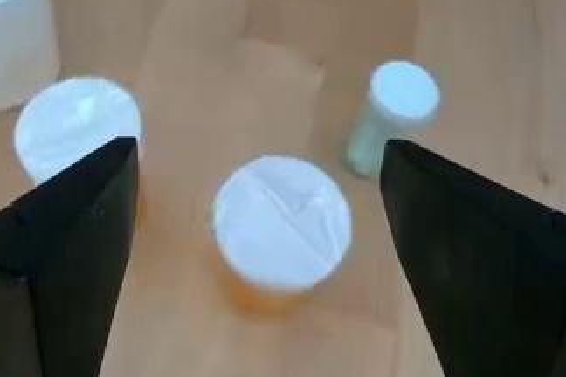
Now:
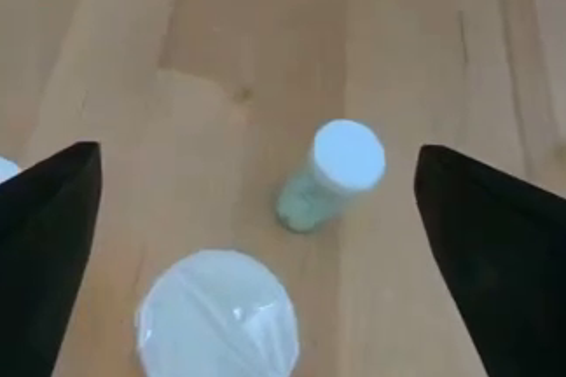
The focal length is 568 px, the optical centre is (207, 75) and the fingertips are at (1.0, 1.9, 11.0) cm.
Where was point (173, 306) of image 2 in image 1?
[244, 194]
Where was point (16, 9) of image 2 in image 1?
out of view
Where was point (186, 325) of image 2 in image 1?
[255, 208]
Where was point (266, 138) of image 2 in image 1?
[336, 97]
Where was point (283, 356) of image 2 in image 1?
[336, 239]
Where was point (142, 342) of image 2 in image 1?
[216, 222]
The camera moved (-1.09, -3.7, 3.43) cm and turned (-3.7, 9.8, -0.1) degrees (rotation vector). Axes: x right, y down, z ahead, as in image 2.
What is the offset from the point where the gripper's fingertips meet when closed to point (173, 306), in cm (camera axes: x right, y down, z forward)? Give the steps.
Same point in image 1: (244, 194)
Lens distortion: small
Corrected for the turn = (244, 194) rotated by (3.7, -9.8, 0.1) degrees = (146, 156)
Disparity in y = 156 - 306 = -150 px
Pixels from centre = 156 - 75 = 81 px
Depth = (focal length · move down - pixels from centre · move ahead) / disparity = (568 · (-3.7) - 81 · 3.43) / (-150) = (-2101.6 - 277.83) / (-150) = -2379.43 / (-150) = 15.9 cm
Right of the camera = (x - centre x) · depth / focal length = (173 - 207) · 15.9 / 568 = -1.0 cm
Down from the camera = (y - centre y) · depth / focal length = (306 - 75) · 15.9 / 568 = 6.5 cm
From the fingertips = (right, down, depth) - fingertips = (-1.0, 6.5, 15.9) - (1.0, 1.9, 11.0) = (-2.0, 4.6, 4.9) cm
Between the fingers? no
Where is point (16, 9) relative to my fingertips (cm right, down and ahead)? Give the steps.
Same point in image 1: out of view, so can't triangulate
Depth by eye ≈ 27.9 cm
Right of the camera = (x - centre x) · depth / focal length = (16 - 207) · 27.9 / 568 = -9.4 cm
Down from the camera = (y - centre y) · depth / focal length = (9 - 75) · 27.9 / 568 = -3.2 cm
From the fingertips = (right, down, depth) - fingertips = (-9.4, -3.2, 27.9) - (1.0, 1.9, 11.0) = (-10.4, -5.1, 16.9) cm
Between the fingers? no
